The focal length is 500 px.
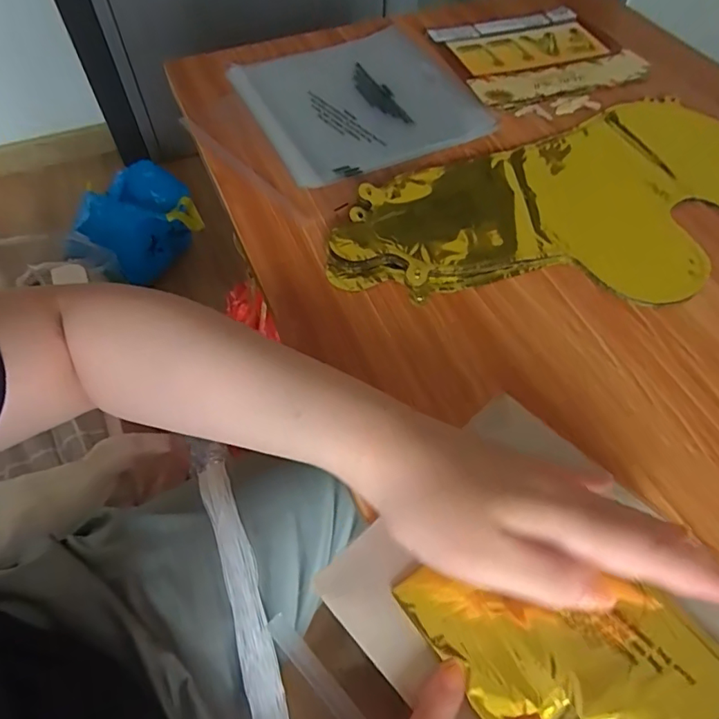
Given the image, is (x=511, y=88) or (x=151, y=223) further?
(x=151, y=223)

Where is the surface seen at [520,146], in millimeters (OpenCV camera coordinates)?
(144, -190, 450)

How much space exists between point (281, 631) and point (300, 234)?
367mm

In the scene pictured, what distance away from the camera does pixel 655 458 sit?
29.9 cm

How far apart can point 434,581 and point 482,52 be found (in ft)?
1.76

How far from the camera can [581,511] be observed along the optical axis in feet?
0.70

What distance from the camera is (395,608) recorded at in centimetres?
25.2

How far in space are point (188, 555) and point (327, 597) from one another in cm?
24.0

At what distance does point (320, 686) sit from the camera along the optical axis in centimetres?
46.3

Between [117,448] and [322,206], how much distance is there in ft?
1.31

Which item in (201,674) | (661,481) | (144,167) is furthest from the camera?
(144,167)

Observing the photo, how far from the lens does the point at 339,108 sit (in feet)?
1.55

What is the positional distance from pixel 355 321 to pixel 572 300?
6.07 inches

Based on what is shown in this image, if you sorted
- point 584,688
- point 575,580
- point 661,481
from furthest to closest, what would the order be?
1. point 661,481
2. point 584,688
3. point 575,580

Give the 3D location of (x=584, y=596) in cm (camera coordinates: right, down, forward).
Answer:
(9.0, 9.5, 20.3)

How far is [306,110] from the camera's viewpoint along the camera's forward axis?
0.48 m

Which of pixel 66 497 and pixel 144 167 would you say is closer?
pixel 66 497

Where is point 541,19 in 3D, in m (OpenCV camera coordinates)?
(0.209, -0.389, 0.577)

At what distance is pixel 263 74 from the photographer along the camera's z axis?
0.52 meters

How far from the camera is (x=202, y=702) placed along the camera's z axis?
399 mm

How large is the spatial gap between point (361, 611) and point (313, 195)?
1.006 ft

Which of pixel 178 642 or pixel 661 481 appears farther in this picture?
pixel 178 642

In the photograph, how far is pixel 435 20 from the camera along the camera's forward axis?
564 mm
